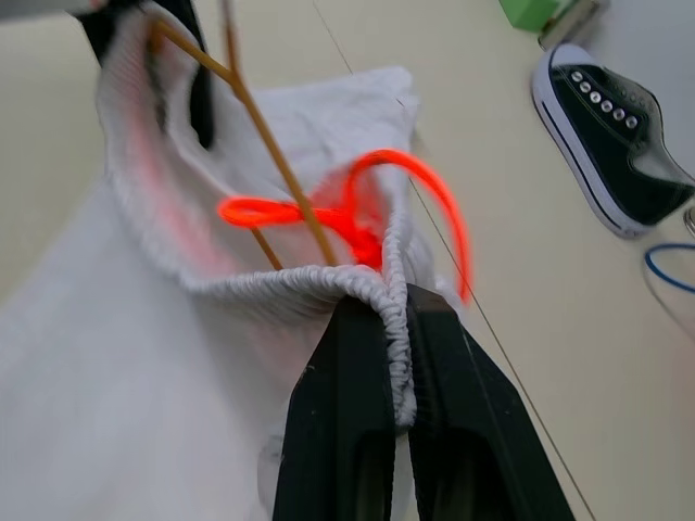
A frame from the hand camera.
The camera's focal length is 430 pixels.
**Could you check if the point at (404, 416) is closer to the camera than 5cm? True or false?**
false

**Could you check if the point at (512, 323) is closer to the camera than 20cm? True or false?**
false

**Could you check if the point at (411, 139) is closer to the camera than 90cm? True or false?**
true

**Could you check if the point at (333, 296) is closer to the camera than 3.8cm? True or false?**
false

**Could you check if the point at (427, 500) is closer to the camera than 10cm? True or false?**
true

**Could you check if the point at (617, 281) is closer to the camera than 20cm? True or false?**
false

